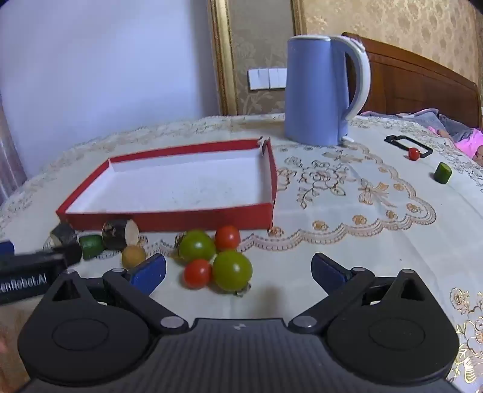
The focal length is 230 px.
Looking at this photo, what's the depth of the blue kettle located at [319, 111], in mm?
399 millimeters

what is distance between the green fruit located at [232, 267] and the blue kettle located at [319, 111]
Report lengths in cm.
36.0 centimeters

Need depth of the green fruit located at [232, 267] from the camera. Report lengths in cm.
17.6 centimeters

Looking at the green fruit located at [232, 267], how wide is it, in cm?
3.3 centimeters

